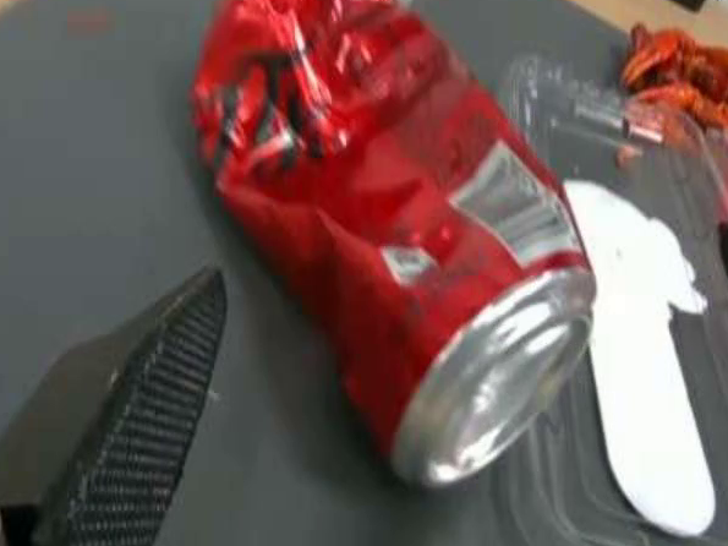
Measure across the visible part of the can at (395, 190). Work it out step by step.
True span ≈ 7.1 cm
Edge pixels: (273, 269), (507, 119)
Span in pixels = √((507 − 273)² + (269 − 119)²) = 278 px
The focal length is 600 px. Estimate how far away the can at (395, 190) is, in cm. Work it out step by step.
Depth = focal length × true span / span in pixels = 600 × 7.1 / 278 = 15.3 cm
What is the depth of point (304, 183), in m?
0.165
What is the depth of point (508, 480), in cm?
15.7
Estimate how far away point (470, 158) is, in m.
0.154
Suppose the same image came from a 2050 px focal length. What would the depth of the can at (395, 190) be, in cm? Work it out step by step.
Depth = focal length × true span / span in pixels = 2050 × 7.1 / 278 = 52.4 cm
